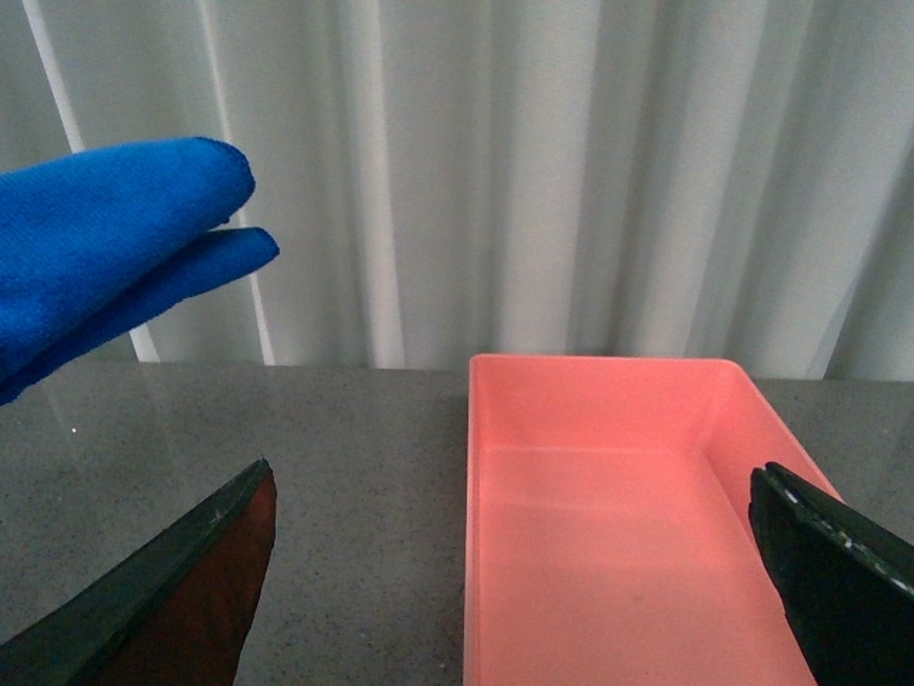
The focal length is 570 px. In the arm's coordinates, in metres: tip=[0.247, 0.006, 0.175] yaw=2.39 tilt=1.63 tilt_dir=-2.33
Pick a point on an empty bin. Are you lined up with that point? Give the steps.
Empty bin: pixel (614, 529)
Going straight down, the gripper lands: below the picture
Offset right in the picture ≈ 0.120 m
Offset up in the picture ≈ 0.278 m
Picture right, in the arm's axes = (cos(yaw), sin(yaw)) = (cos(2.39), sin(2.39)) = (-0.731, 0.683)
Picture up, in the arm's axes = (-sin(yaw), cos(yaw)) = (-0.683, -0.731)
Move = offset right × picture right + offset up × picture up = 0.120 × (-0.731, 0.683) + 0.278 × (-0.683, -0.731) = (-0.278, -0.121) m
New position = tip + move = (0.247, 0.006) + (-0.278, -0.121) = (-0.031, -0.115) m
Distance to move = √((-0.278)² + (-0.121)²) = 0.303 m
Lined up (within 0.02 m)? 0.303 ≥ 0.02, so no
